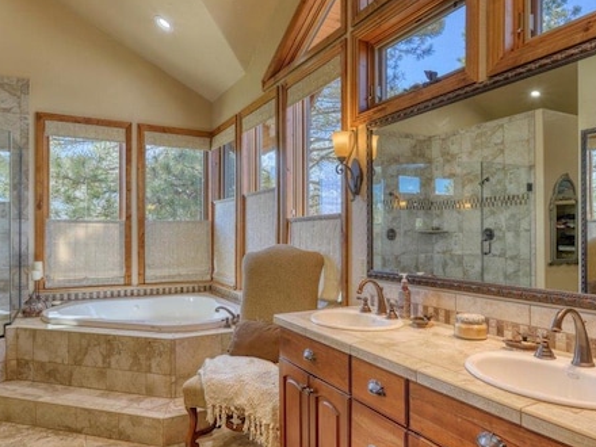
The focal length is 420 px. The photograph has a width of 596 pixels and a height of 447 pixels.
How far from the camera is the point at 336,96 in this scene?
2.96 metres

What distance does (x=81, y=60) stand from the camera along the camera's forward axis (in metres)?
4.30

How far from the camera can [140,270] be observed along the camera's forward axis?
14.9ft

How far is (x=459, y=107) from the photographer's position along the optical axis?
75.6 inches

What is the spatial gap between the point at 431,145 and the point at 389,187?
1.13 ft

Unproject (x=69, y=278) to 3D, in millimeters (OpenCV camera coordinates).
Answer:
(-2294, 553, 4216)

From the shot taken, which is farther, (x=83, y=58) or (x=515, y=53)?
(x=83, y=58)

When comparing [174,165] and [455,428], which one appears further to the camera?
[174,165]

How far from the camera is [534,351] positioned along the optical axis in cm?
143

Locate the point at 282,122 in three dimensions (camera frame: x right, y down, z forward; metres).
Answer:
(-0.13, -0.81, 3.43)

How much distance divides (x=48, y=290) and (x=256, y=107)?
8.82 feet

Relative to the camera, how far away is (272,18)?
3444 millimetres

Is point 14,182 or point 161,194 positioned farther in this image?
point 161,194

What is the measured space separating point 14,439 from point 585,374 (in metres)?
3.17

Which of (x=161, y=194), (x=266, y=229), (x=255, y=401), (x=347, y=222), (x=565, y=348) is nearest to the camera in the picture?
(x=565, y=348)

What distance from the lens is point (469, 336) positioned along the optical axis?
1620mm

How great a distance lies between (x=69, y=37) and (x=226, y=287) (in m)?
2.98

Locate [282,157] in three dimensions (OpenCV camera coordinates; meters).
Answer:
(-0.13, -0.53, 3.45)

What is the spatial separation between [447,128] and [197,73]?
321 cm

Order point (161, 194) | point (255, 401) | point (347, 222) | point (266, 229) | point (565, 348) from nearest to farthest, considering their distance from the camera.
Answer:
point (565, 348) < point (255, 401) < point (347, 222) < point (266, 229) < point (161, 194)

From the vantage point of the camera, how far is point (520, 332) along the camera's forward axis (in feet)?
5.14

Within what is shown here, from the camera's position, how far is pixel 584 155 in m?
1.43

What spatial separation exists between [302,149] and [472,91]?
67.2 inches
